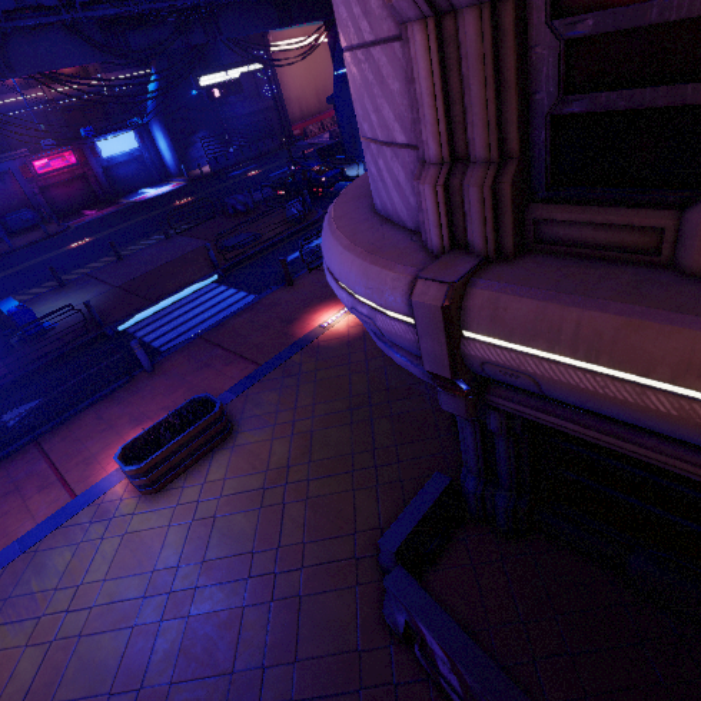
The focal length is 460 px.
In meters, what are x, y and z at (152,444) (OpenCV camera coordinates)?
(-4.01, 1.89, 9.66)

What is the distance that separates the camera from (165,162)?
4177 cm

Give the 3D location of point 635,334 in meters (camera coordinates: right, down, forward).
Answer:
(2.12, -0.13, 3.26)

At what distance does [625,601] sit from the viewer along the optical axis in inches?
234

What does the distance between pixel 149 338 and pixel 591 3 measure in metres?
15.7

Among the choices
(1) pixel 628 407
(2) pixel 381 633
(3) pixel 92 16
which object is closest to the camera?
(1) pixel 628 407

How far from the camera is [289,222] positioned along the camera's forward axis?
2282cm

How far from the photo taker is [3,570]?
29.6 feet

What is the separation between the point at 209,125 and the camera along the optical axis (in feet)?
141

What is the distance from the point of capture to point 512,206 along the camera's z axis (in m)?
4.07

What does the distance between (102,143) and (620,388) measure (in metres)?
45.4

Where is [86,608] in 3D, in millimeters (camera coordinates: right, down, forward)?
(-4288, 4204, 7916)

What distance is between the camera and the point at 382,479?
8531 mm

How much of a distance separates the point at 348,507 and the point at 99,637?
13.9 ft

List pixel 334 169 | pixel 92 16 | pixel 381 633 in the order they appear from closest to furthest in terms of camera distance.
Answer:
pixel 381 633
pixel 92 16
pixel 334 169

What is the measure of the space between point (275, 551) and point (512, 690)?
4262 millimetres

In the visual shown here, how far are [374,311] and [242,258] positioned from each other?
16183mm

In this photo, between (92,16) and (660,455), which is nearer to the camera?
(660,455)

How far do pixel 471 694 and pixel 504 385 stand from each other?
348 centimetres

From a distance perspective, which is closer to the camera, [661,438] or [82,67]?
[661,438]

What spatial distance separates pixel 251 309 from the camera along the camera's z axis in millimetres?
15745

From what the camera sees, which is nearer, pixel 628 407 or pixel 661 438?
pixel 628 407

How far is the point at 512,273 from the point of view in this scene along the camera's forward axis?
13.5ft
